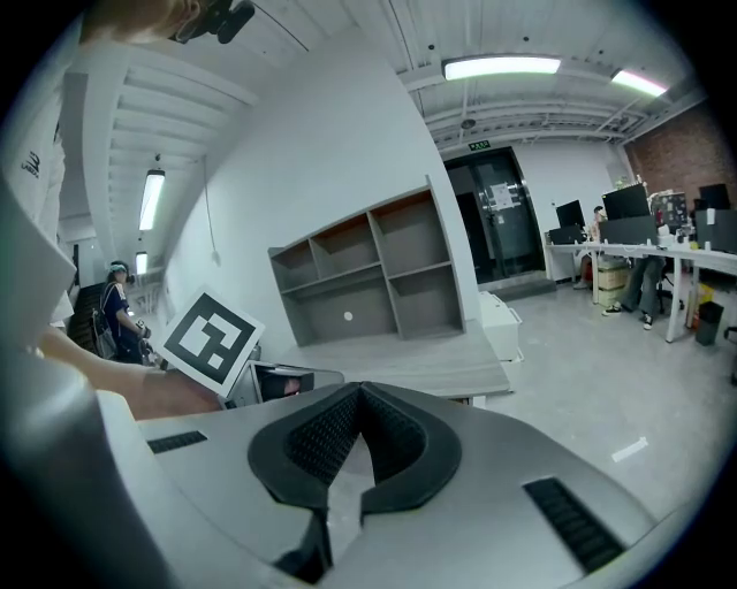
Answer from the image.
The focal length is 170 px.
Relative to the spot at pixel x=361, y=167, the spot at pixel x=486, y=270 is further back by 81.7 inches.
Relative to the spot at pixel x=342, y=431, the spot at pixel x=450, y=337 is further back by 20.7 inches.
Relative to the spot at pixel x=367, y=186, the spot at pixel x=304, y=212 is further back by 5.8 inches.
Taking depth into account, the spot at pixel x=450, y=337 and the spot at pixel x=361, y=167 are 33.8 inches apart.
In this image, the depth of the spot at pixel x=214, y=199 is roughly 47.9 inches.
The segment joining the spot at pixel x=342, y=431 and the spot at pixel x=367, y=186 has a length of 34.5 inches.
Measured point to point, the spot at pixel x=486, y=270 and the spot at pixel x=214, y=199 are 157.8 inches apart.
